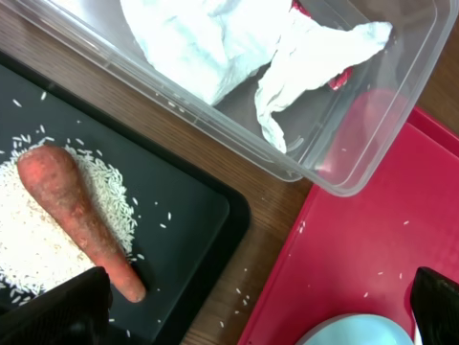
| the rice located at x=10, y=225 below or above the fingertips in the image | above |
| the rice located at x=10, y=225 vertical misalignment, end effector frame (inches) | down 2.8 |
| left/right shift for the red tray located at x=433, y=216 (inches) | right 8.1 |
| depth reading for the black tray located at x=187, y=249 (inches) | 11.3 |
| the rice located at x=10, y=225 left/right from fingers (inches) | left 7.8 |
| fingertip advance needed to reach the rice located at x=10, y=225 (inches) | 5.0 |
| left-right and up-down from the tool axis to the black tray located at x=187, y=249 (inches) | left 2.8, down 4.6 |
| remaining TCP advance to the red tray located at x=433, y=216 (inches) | 9.5 |
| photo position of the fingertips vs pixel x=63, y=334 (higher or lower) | higher |
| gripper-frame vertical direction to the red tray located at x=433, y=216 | down |
